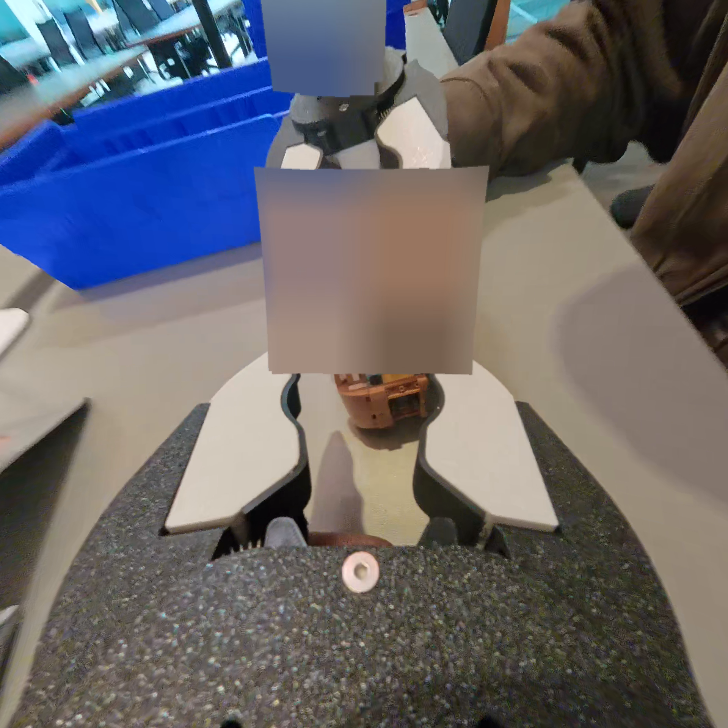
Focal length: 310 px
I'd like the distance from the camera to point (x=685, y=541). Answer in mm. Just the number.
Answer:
133
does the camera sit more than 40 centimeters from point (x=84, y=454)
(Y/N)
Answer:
N
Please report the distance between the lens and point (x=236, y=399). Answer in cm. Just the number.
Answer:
9.2
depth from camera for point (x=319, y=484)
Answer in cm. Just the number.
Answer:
17.2
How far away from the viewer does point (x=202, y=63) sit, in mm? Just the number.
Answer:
3303
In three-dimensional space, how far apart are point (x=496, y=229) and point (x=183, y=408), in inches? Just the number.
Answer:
11.6
